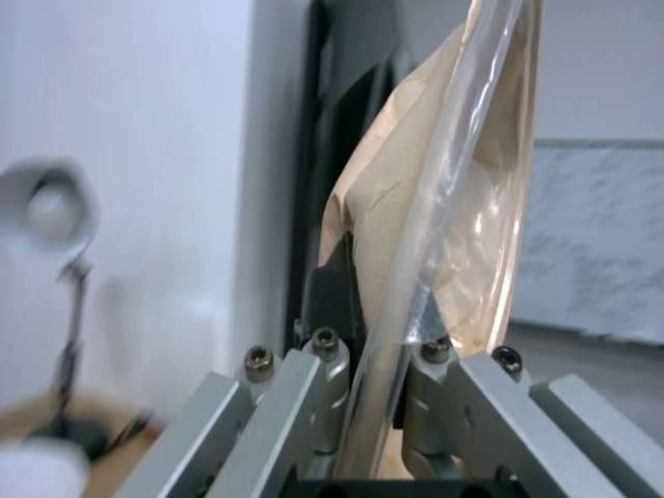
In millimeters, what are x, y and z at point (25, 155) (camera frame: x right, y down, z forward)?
(-871, -199, 945)

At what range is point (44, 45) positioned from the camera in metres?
0.898

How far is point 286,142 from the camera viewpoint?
2.703 ft

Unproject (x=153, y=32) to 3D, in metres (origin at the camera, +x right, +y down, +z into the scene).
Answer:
(-0.415, -0.378, 0.774)

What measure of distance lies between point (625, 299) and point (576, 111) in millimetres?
823

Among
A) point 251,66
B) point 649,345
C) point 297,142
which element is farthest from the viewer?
point 649,345

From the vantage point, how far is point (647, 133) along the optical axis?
177.1 cm

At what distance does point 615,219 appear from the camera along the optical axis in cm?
182.1

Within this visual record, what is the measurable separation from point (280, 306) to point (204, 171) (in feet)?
1.029

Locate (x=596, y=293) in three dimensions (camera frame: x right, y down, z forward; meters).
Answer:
(1.484, 0.187, 1.868)

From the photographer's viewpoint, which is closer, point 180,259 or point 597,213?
point 180,259

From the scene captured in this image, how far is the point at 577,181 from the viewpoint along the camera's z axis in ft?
6.170

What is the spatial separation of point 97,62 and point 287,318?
0.681m

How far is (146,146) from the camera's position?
794 mm

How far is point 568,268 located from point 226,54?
6.644ft

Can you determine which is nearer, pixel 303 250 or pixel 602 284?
pixel 303 250

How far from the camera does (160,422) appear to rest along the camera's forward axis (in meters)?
0.746

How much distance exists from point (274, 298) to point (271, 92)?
0.372 metres

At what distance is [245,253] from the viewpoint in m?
0.733

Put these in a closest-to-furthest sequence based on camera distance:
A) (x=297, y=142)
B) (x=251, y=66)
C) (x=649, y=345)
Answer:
1. (x=251, y=66)
2. (x=297, y=142)
3. (x=649, y=345)

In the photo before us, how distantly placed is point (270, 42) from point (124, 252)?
0.524 meters

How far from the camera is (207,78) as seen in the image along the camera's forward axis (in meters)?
0.727

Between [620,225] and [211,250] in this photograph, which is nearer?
[211,250]
